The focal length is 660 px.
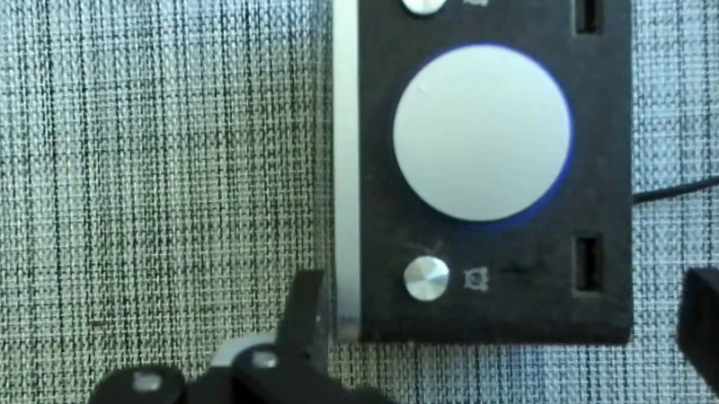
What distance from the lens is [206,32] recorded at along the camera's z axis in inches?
8.62

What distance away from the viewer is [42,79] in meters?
0.23

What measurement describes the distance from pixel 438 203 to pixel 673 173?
107mm

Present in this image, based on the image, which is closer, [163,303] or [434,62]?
[434,62]

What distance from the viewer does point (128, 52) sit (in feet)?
0.73

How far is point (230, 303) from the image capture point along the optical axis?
0.22 meters

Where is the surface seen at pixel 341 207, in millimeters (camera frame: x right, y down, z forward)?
(-4, 1, 144)

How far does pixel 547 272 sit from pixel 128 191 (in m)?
0.14

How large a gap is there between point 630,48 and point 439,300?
6.6 cm

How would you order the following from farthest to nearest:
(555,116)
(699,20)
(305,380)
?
(699,20)
(555,116)
(305,380)

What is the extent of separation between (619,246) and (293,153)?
113mm

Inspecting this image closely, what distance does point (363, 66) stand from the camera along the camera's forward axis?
5.62 inches

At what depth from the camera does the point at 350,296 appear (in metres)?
0.14

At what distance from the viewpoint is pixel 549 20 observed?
0.14 meters

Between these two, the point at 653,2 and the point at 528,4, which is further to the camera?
the point at 653,2

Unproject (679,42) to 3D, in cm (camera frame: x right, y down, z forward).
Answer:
(10.1, -5.0, 20.4)

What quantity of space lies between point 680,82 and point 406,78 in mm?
111

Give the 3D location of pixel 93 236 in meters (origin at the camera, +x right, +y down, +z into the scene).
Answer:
(-0.089, 0.012, 0.225)

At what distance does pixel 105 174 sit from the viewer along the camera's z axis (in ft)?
0.73

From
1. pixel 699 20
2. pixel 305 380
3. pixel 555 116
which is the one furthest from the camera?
pixel 699 20

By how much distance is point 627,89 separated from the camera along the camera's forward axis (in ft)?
0.45

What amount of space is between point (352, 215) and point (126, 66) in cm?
11.9

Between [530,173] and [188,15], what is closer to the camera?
[530,173]
